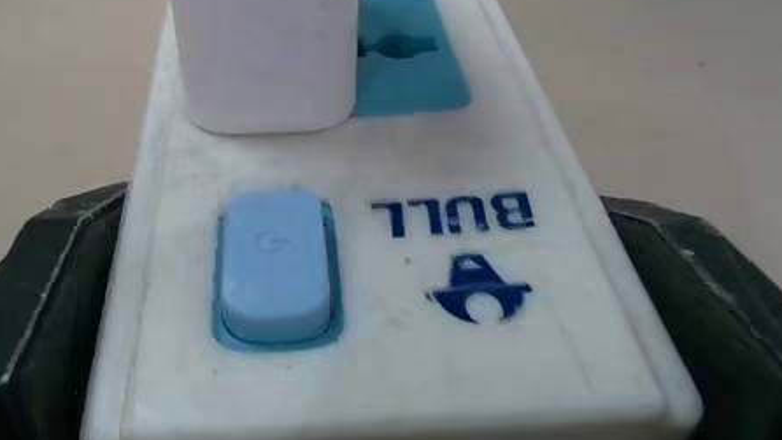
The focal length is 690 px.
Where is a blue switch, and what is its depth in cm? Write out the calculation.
Pixel: (276, 267)
Opposite edges: (216, 268), (332, 268)
Size in the image = 332 - 216 = 116 px
Real size ≈ 1.1 cm
Distance from the camera = focal length * real size / size in the image = 690 * 1.1 / 116 = 6.5 cm
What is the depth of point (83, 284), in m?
0.07
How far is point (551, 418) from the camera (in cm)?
6.0
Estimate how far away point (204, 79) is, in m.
0.08
